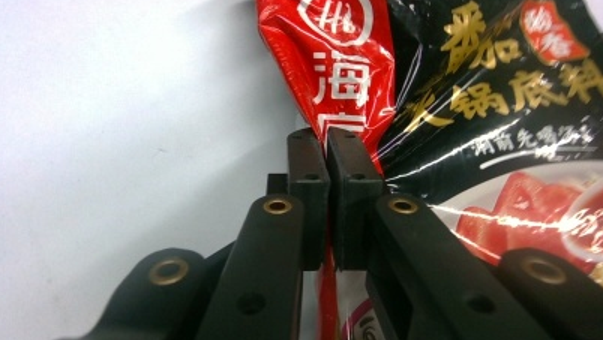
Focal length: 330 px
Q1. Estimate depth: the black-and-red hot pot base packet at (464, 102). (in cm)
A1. Looks like 10.6 centimetres.

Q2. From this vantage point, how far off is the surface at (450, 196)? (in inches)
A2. Its depth is about 3.8 inches.

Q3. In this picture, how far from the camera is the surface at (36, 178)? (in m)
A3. It's 0.112 metres away.

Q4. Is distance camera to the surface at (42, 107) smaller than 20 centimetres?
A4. Yep

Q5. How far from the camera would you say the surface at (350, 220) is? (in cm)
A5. 8.1 centimetres or so.

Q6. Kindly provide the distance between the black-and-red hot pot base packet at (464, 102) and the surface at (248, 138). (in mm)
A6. Somewhere around 78 millimetres.

